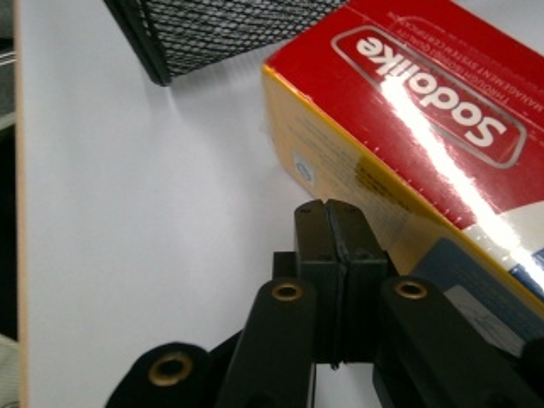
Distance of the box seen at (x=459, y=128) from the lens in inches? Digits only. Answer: 3.2
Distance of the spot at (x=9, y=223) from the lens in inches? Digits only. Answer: 8.9
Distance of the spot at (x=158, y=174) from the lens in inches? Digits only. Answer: 5.8
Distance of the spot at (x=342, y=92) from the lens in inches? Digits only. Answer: 3.5
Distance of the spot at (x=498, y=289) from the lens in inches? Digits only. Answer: 2.9
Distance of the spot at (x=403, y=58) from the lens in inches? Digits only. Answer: 3.5
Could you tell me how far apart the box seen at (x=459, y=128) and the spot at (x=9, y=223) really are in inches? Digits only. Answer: 9.8
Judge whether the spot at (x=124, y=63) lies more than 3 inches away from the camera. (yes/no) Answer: Yes
